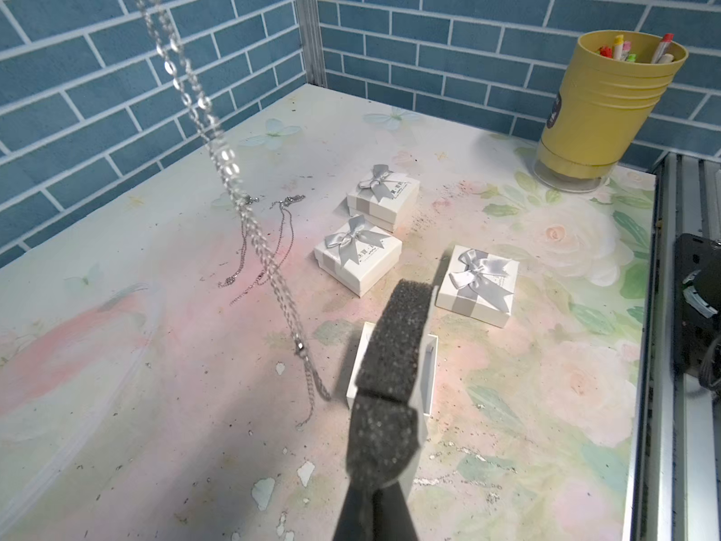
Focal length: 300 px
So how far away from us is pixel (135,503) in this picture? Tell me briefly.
23.3 centimetres, roughly.

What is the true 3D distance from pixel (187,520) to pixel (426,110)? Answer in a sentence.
I get 73.5 centimetres.

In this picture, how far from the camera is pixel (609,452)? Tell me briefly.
Roughly 23.8 centimetres.

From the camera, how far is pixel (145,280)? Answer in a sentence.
Pixel (145,280) sits about 37.7 centimetres away.

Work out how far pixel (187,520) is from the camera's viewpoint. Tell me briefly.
Estimated at 22.4 centimetres.

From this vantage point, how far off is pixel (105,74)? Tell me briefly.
44.7 centimetres, roughly.

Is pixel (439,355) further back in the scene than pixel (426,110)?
no

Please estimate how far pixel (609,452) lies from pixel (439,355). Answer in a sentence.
That's roughly 15.7 centimetres.

